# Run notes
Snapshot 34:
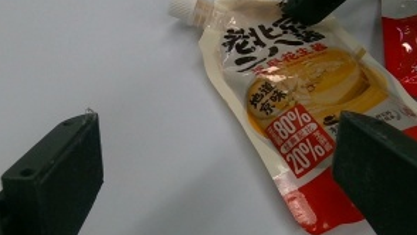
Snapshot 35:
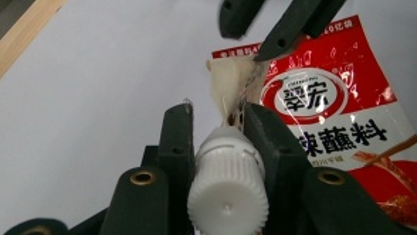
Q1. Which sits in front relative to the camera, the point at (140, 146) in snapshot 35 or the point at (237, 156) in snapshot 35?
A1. That's the point at (237, 156) in snapshot 35.

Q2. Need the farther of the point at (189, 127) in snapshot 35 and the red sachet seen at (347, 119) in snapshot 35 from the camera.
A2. I think the red sachet seen at (347, 119) in snapshot 35.

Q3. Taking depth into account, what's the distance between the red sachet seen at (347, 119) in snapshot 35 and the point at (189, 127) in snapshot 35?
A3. About 24.4 centimetres apart.

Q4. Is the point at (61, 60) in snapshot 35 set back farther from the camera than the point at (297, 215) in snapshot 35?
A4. Yes.

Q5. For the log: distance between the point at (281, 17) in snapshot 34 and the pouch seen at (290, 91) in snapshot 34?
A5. About 6.7 centimetres apart.

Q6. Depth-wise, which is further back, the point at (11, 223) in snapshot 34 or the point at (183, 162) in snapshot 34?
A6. The point at (183, 162) in snapshot 34 is more distant.

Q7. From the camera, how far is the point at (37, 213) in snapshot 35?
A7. I'd say 29.4 centimetres.

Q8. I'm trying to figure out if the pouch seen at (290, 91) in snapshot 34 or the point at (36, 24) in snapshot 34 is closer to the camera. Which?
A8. The pouch seen at (290, 91) in snapshot 34 is closer.

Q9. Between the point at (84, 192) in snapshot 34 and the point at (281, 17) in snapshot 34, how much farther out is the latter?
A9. Depth difference is 12.4 centimetres.

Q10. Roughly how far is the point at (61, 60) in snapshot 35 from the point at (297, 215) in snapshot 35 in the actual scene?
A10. It's about 39.8 centimetres.

